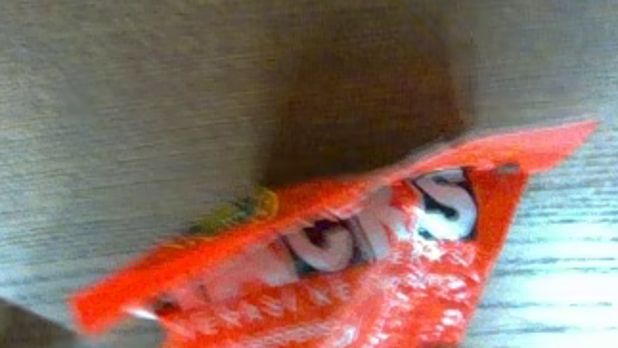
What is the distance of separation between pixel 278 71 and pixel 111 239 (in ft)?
0.23

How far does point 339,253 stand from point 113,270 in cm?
8.5

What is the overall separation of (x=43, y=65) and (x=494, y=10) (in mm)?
115

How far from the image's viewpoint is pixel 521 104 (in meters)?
0.17

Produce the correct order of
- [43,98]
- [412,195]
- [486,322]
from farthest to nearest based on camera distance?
[486,322], [43,98], [412,195]

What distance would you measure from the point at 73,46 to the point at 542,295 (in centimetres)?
15.2

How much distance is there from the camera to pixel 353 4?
155 millimetres

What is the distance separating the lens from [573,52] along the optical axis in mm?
166

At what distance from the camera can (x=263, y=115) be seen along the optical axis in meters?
0.17

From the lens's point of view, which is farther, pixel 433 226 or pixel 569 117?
pixel 569 117

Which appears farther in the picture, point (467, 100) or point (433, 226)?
point (467, 100)

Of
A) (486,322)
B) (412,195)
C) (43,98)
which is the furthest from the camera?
(486,322)

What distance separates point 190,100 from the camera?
0.528ft

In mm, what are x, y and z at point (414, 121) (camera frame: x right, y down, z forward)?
(27, -14, 169)

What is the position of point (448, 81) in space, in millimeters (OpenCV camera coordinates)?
(35, -24, 165)

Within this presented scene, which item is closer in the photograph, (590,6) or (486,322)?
(590,6)

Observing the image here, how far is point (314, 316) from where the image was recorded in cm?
12.1

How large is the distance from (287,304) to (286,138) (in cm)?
5.9

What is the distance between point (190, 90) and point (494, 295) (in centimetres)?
10.8

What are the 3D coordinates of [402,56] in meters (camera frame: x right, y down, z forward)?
(0.023, -0.030, 0.162)

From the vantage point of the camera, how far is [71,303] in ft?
0.60

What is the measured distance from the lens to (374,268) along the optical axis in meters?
0.13

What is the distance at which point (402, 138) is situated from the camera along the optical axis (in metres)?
0.17
